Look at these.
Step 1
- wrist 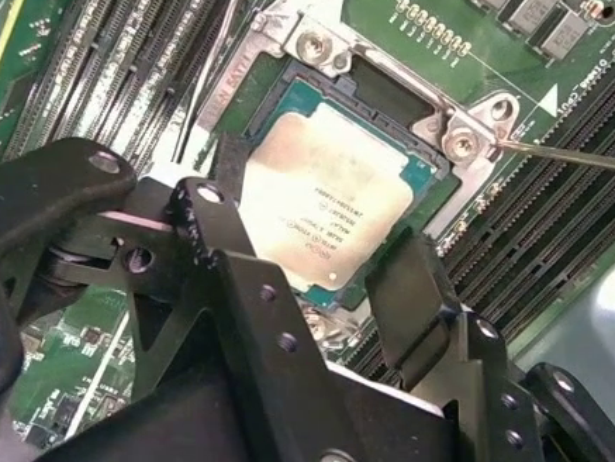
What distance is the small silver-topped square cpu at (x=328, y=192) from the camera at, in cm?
15.0

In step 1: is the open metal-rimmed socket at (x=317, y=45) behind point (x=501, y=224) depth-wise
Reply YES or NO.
NO

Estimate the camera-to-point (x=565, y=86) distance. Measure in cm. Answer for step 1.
14.8

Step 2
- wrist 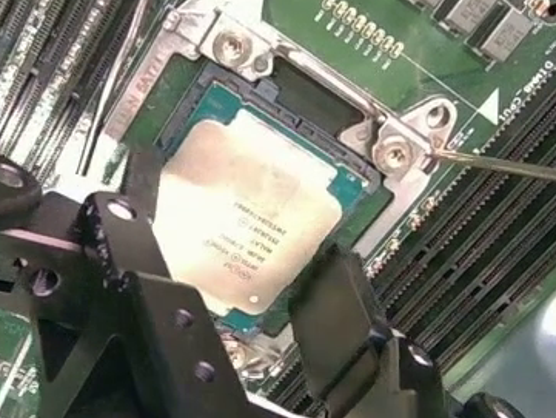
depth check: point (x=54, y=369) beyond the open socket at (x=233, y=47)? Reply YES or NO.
NO

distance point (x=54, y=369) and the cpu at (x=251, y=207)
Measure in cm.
6.7

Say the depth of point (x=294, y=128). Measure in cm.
14.9

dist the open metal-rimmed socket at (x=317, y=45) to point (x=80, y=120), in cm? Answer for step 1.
6.4

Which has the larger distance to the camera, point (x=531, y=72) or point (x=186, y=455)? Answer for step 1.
point (x=531, y=72)

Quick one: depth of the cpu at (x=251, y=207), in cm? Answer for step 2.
15.1

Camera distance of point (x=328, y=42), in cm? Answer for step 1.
13.6

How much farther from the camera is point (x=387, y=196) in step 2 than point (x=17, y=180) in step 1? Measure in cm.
7.7

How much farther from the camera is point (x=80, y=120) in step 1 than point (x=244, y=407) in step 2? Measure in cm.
7.0

